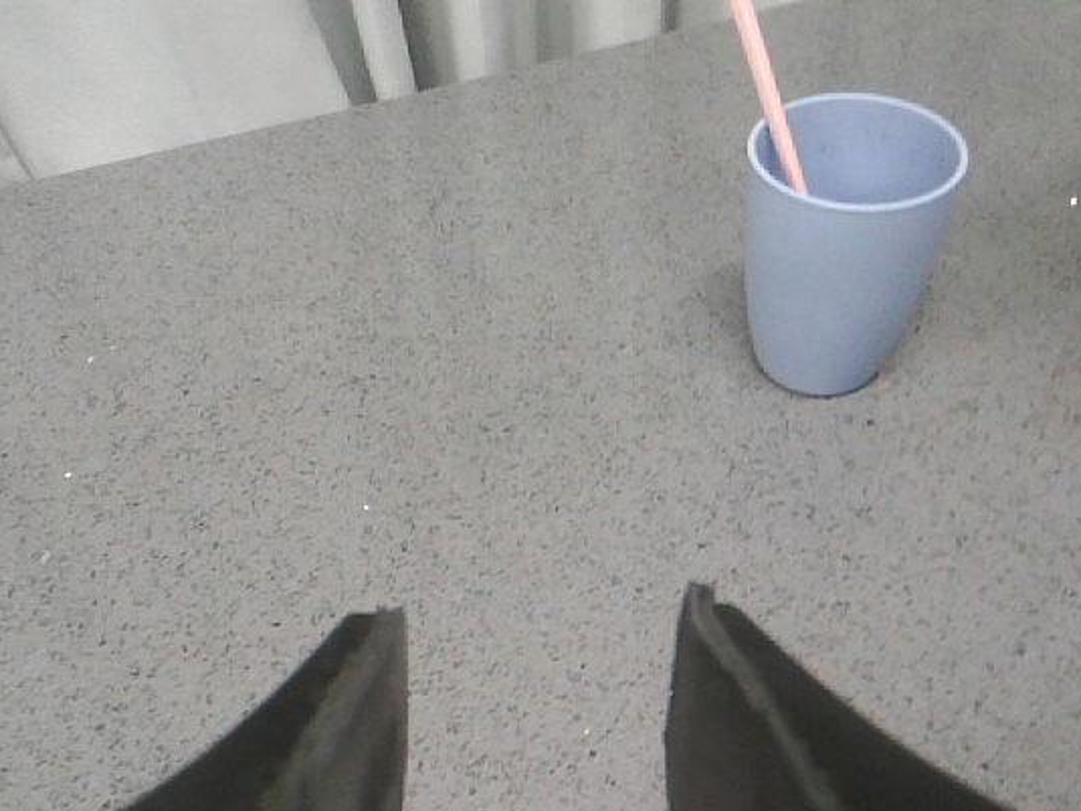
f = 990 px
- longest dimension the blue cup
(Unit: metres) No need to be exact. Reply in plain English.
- around 0.12 meters
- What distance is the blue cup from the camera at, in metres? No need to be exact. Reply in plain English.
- The camera is 0.36 meters from the blue cup.
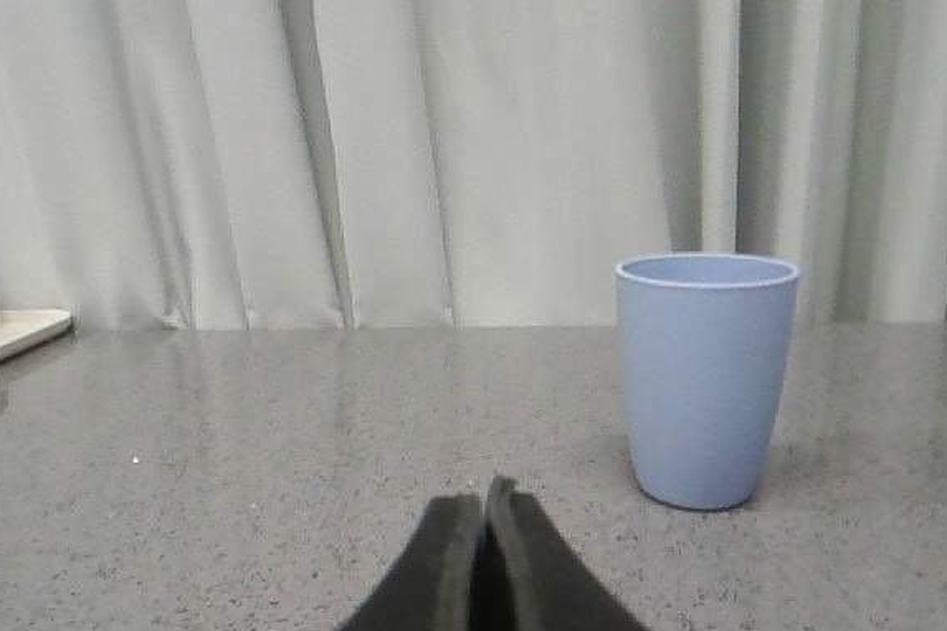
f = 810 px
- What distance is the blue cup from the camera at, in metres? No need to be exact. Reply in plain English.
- The camera is 0.33 meters from the blue cup.
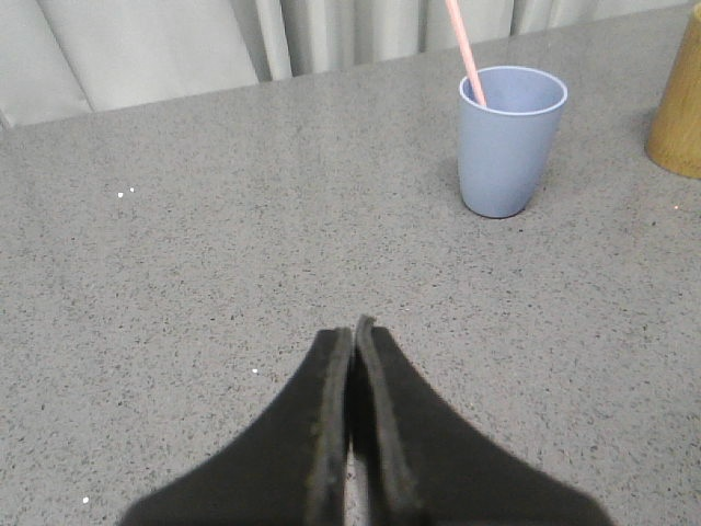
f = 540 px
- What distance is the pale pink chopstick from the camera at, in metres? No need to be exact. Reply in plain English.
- The camera is 0.41 meters from the pale pink chopstick.
